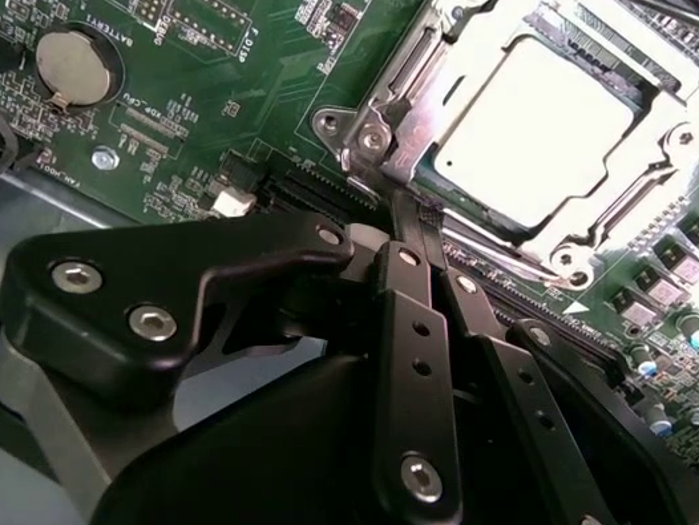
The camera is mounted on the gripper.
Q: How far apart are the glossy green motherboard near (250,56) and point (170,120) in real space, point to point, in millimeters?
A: about 31mm
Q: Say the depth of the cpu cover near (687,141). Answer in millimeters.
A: about 135mm
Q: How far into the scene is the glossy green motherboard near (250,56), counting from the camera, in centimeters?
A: about 14.1cm
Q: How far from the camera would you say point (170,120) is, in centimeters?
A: about 15.3cm
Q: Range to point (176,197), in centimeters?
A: about 16.7cm
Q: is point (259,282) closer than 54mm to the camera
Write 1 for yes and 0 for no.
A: 0
